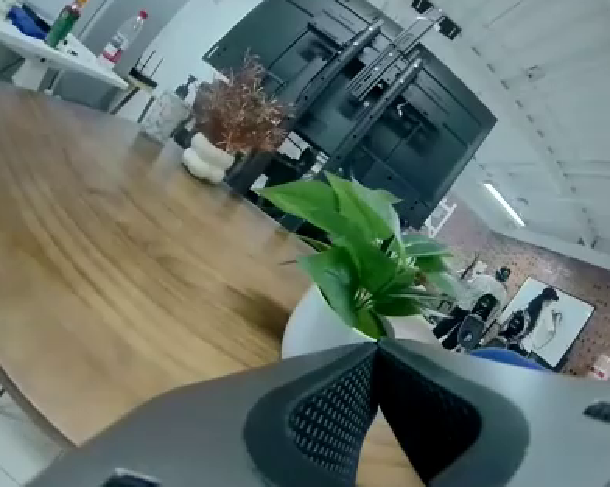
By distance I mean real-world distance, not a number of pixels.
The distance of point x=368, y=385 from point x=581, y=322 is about 346.3 centimeters.
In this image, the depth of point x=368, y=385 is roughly 9.2 centimeters.
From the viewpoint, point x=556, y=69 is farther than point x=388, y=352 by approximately 84.5 centimeters.
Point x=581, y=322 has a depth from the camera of 145.6 centimeters.
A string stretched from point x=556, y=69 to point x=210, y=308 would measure 272.0 centimeters.
